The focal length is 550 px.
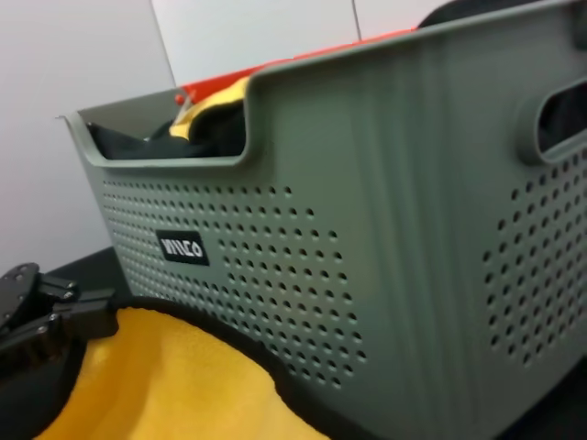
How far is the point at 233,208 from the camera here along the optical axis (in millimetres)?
302

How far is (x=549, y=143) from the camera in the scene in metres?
0.27

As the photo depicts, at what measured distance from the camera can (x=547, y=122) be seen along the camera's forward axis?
0.866 ft

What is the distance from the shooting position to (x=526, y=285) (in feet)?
0.91

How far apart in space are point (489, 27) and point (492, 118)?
0.04 meters

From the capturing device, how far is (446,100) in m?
0.22

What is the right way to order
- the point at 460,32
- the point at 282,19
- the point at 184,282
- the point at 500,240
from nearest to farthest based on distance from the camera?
the point at 460,32, the point at 500,240, the point at 184,282, the point at 282,19

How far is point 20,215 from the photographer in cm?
69.9

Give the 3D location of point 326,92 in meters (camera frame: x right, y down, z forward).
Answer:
(0.011, -0.052, 0.225)

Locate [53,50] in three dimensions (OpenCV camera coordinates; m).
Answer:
(-0.319, -0.221, 0.727)

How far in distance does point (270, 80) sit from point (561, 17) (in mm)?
129

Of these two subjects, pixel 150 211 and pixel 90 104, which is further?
pixel 90 104

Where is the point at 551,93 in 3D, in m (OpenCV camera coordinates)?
(0.109, -0.056, 0.243)

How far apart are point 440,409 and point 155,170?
21.1 centimetres

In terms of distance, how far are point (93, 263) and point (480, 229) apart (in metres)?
0.61

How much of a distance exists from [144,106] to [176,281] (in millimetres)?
171

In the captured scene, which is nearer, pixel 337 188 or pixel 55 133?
pixel 337 188

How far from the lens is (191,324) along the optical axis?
0.36 m

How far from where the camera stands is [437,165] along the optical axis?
22.6cm

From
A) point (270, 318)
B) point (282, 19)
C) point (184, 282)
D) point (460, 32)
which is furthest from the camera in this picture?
point (282, 19)

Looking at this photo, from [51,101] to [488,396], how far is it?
0.66m

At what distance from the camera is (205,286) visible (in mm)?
368
